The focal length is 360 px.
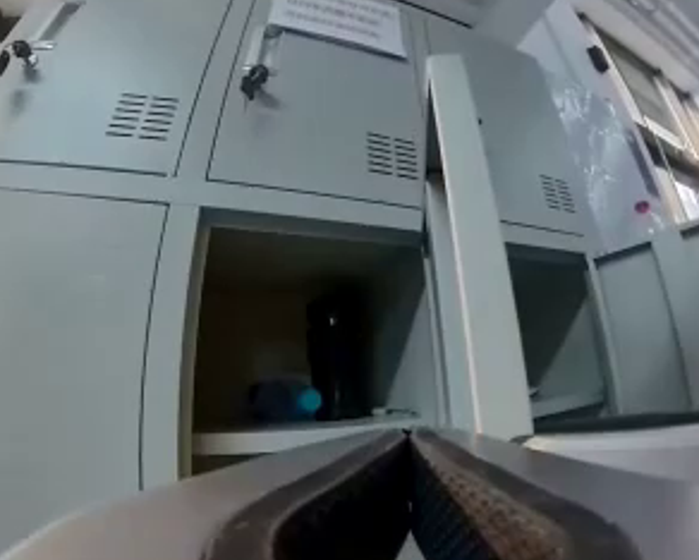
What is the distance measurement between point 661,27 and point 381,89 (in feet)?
17.688

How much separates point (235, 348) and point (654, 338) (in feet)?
2.048

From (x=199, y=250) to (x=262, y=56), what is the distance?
274 mm

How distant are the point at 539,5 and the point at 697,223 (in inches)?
55.75

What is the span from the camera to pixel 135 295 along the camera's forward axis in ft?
0.990

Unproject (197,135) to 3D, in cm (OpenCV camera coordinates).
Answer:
(-16.7, -15.3, 36.6)

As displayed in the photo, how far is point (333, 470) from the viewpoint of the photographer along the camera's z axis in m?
0.083

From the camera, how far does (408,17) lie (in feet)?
1.786

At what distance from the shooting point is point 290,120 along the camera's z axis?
40.4cm

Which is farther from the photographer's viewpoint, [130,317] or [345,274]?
[345,274]

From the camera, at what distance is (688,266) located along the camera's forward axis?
1.194ft

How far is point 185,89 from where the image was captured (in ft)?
1.237

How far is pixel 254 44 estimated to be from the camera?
1.395 feet

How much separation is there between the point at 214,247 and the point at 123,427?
0.711ft

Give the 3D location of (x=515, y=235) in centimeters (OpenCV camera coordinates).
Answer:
(22.3, -5.9, 45.0)

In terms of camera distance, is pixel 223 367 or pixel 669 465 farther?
pixel 223 367

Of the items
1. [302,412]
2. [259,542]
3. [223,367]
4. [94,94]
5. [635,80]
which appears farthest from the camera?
[635,80]

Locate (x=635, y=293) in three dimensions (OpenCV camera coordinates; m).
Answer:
(0.414, 0.024, 0.427)

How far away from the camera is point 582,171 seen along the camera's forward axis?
0.686 meters

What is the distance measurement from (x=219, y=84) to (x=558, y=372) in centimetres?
69.6

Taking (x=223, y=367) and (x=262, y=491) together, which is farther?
(x=223, y=367)

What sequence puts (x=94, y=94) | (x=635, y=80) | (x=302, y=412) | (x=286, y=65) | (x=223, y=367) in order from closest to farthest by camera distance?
(x=94, y=94)
(x=286, y=65)
(x=302, y=412)
(x=223, y=367)
(x=635, y=80)

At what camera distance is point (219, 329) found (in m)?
0.565
